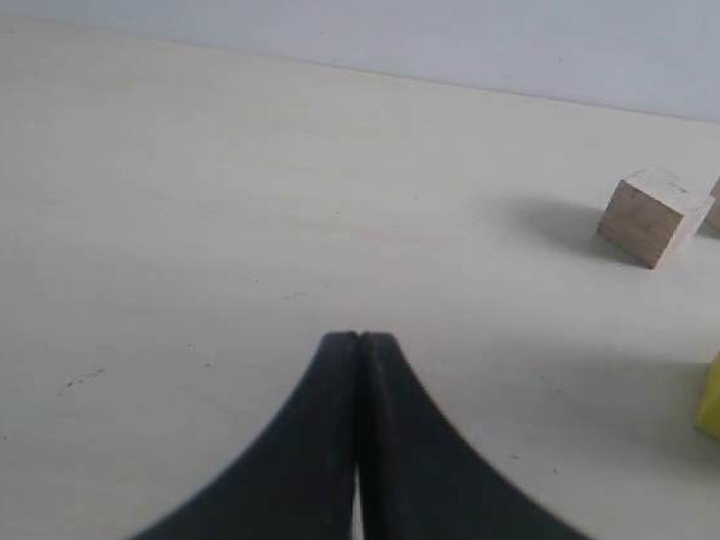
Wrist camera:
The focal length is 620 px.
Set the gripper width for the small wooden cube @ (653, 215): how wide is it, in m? 0.063 metres
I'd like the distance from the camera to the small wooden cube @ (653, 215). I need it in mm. 445 millimetres
